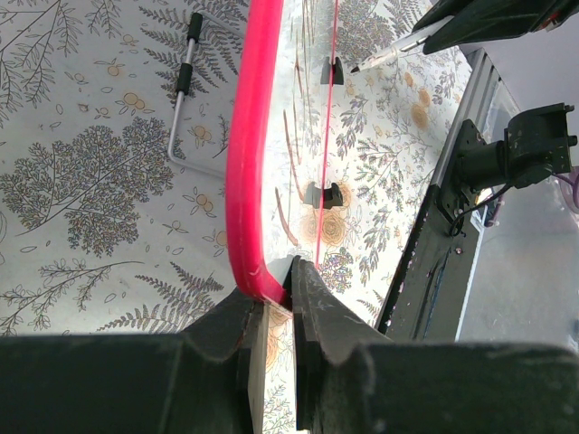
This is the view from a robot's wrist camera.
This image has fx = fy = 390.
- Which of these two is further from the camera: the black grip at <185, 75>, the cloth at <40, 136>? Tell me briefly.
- The black grip.
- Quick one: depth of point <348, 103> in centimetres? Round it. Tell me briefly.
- Somewhere near 47 cm.
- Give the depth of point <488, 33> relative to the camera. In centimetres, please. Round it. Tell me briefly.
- About 28 cm.
